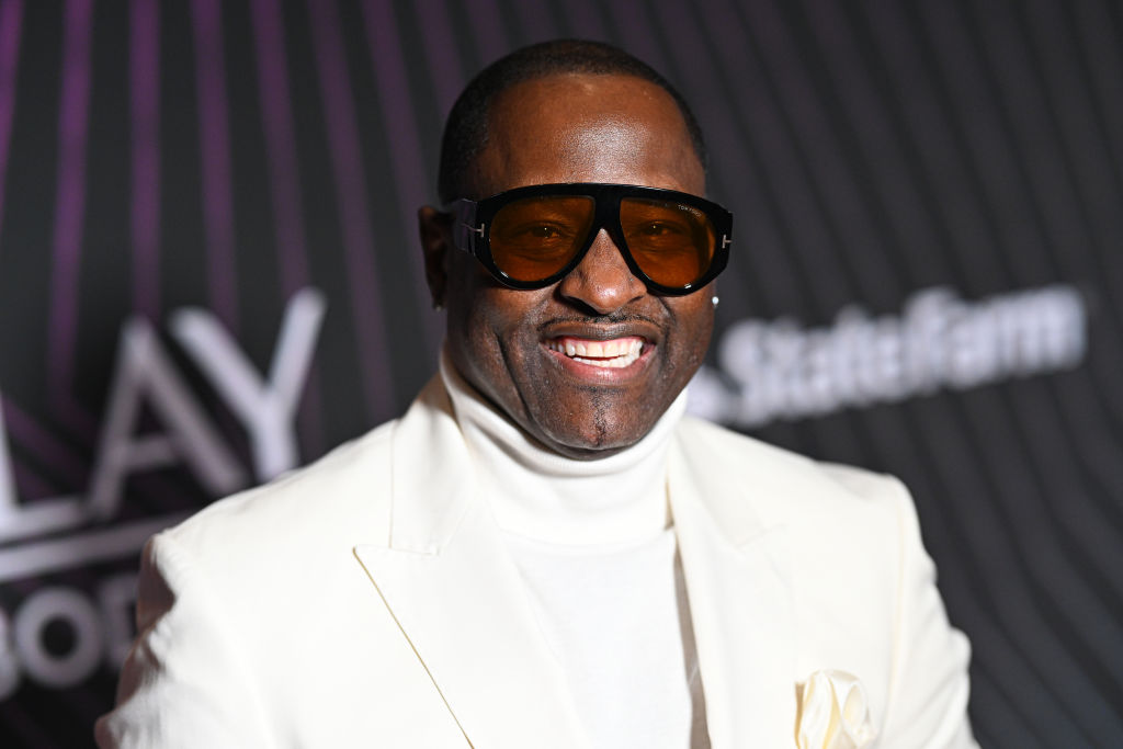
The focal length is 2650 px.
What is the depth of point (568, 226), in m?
1.531
